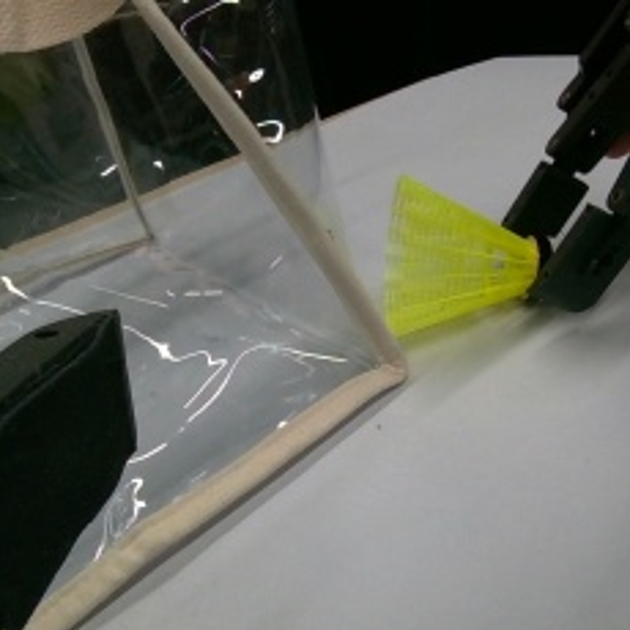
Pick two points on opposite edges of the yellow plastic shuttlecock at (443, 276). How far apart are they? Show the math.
Real size ≈ 5.2 cm
Endpoints: (417, 329), (476, 211)
Size in pixels = √((476 - 417)² + (329 - 211)²) = 132 px
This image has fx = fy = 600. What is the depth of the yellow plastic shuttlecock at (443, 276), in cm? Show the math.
Depth = focal length × real size / size in pixels = 600 × 5.2 / 132 = 23.6 cm
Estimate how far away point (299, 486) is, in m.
0.188
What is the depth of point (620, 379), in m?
0.207
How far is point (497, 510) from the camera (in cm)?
16.8
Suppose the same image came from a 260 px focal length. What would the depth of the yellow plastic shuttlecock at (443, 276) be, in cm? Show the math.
Depth = focal length × real size / size in pixels = 260 × 5.2 / 132 = 10.2 cm
